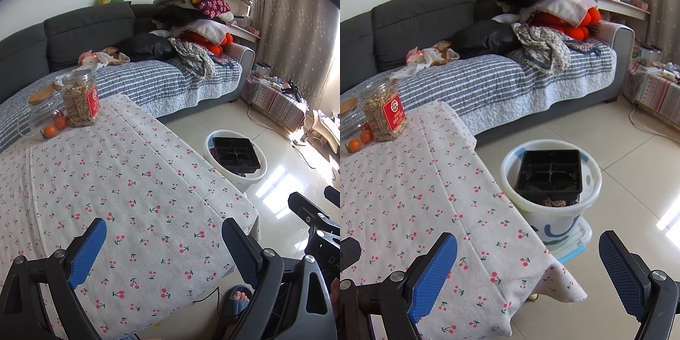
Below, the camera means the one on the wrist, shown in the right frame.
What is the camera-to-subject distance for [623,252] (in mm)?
79

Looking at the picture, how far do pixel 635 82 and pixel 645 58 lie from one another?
0.822 ft

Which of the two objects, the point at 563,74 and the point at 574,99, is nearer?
the point at 563,74

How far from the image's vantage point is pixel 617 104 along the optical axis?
3.916 ft

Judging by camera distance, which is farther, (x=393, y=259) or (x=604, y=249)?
(x=393, y=259)

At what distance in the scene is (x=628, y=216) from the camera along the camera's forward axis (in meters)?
0.609

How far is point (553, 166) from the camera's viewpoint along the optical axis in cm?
38.3

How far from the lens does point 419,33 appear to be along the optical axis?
2.609ft

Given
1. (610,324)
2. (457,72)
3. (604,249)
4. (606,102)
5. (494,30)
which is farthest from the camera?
(606,102)

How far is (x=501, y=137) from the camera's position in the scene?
926mm

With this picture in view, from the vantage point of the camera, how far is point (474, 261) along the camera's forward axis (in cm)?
23.9

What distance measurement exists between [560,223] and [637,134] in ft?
2.994

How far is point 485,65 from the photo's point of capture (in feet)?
2.186

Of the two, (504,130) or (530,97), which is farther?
(504,130)

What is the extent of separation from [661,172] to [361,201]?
42.47 inches

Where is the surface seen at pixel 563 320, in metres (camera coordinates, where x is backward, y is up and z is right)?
(-0.413, -0.399, 0.131)

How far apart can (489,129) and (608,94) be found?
0.817m

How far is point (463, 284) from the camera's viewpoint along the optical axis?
21.6cm

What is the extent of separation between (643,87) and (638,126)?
303mm

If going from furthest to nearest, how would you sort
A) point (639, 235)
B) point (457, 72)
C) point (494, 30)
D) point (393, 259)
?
1. point (494, 30)
2. point (457, 72)
3. point (639, 235)
4. point (393, 259)

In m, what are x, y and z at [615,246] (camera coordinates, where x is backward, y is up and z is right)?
(-0.085, -0.038, 0.052)

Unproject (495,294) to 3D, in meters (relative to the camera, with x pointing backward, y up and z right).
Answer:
(-0.208, -0.147, -0.021)

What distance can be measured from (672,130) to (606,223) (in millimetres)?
937
